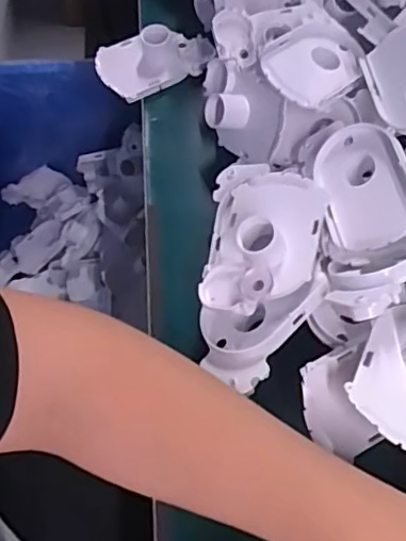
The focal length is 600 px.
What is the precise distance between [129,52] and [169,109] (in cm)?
6.9

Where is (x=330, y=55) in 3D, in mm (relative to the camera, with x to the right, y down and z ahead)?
(98, -165, 438)

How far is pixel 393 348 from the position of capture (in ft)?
1.16

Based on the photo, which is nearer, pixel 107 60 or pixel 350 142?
pixel 350 142

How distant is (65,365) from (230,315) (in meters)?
0.13

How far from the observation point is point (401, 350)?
0.35 meters

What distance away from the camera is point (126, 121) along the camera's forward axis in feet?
2.58

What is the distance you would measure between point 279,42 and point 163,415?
0.28 m

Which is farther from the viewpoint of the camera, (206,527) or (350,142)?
(350,142)

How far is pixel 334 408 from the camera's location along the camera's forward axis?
36.4 cm

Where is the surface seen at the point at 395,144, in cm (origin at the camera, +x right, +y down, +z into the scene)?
(12.9, -8.5, 38.8)

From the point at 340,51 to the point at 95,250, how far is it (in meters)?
0.46

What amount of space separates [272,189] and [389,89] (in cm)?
10.9

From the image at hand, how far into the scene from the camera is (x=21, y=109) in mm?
756

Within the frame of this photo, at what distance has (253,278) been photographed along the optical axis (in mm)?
391

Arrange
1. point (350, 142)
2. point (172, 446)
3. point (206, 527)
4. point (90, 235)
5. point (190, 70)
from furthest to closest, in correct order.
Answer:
point (90, 235)
point (190, 70)
point (350, 142)
point (206, 527)
point (172, 446)

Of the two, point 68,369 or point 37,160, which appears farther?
point 37,160

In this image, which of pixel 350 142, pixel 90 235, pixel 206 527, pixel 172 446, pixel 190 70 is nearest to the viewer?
pixel 172 446

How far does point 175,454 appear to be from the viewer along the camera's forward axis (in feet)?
1.00

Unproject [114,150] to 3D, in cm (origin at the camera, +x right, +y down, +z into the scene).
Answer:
(-12.2, -16.8, 81.5)

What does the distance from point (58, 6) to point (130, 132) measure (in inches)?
36.17

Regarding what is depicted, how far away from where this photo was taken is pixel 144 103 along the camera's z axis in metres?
0.51

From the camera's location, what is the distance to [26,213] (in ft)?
3.10
